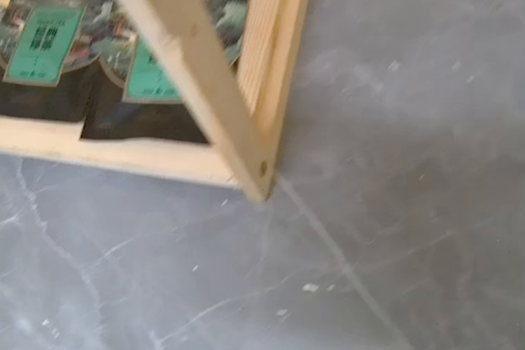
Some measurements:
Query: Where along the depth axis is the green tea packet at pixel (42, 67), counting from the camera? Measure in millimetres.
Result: 266
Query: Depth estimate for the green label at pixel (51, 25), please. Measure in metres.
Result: 0.275
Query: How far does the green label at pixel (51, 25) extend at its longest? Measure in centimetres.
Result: 4.8
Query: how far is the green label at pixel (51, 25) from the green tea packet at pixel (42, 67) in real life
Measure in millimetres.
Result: 28
